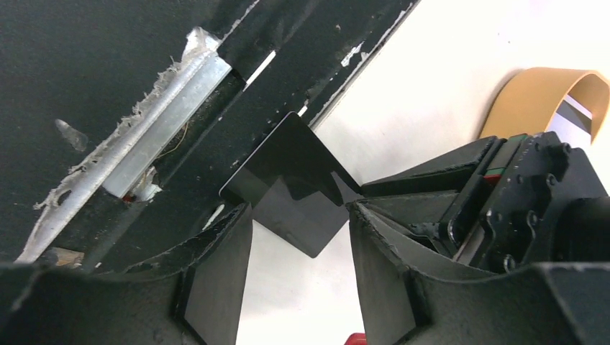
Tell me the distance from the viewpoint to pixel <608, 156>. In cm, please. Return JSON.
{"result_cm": 42.0}
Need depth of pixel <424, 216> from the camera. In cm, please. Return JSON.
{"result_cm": 12.0}
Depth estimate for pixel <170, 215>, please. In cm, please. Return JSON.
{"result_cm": 13.8}
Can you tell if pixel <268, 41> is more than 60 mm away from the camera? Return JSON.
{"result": true}
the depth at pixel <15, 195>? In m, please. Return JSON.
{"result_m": 0.103}
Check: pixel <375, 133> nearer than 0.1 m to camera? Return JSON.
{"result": false}
